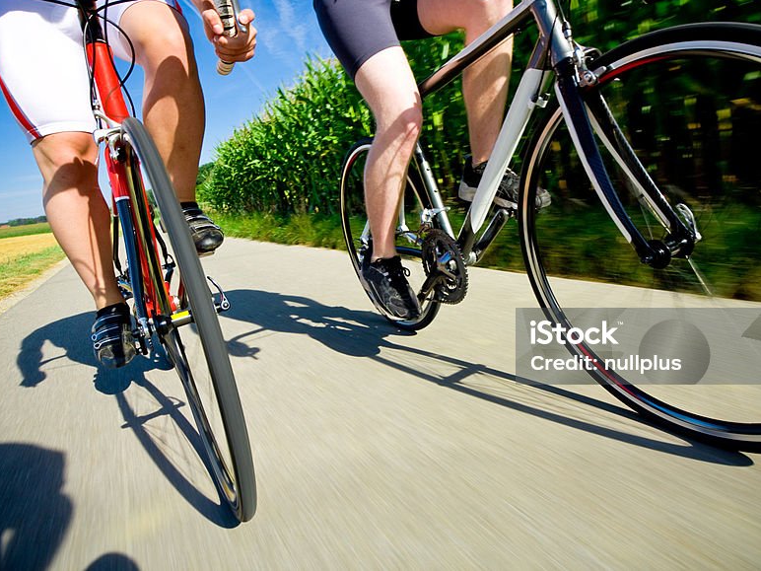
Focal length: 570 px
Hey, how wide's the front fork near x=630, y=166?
roughly 3.6 inches
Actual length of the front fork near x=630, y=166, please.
roughly 15.8 inches
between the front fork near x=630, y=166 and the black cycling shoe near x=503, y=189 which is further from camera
the black cycling shoe
